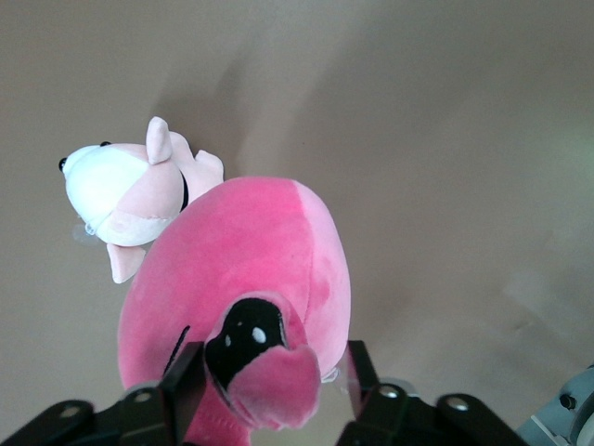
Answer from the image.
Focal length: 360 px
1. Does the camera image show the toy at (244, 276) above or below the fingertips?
In the camera image, the toy at (244, 276) is above the fingertips.
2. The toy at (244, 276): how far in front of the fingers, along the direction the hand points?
About 5 mm, forward only.
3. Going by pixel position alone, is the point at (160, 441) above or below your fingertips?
The point at (160, 441) appears below the fingertips in the picture.
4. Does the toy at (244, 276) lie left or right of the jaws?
Confirmed: left.
